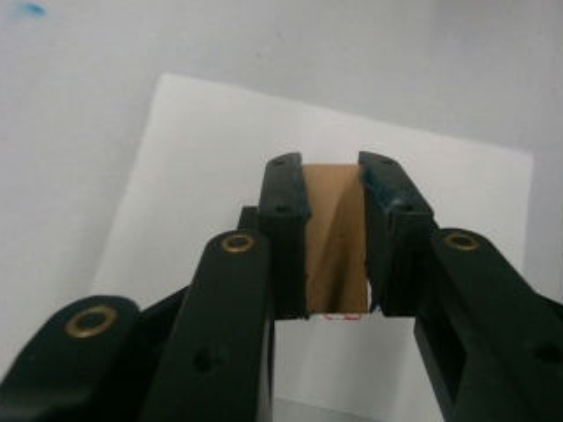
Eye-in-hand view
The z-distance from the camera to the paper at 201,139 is 15 cm.
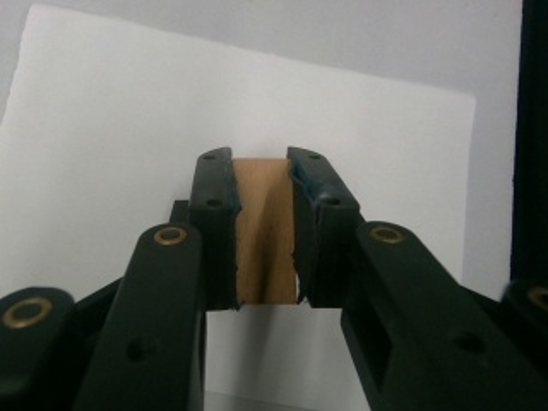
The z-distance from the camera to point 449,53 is 13 cm.
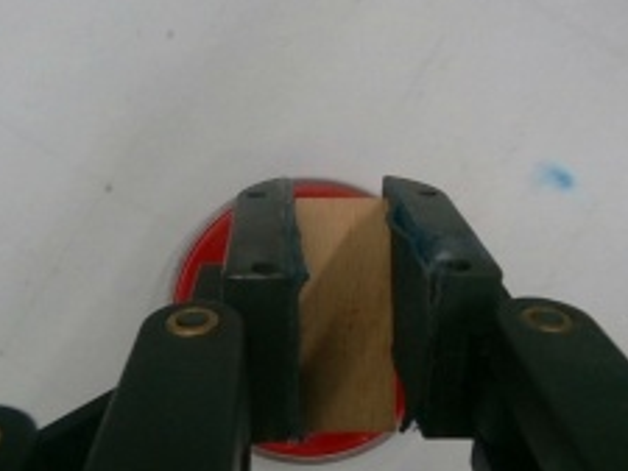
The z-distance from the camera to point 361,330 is 9 cm.
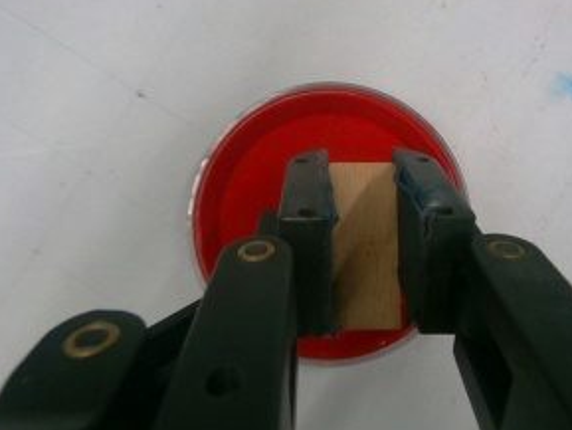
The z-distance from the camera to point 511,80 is 13 cm.
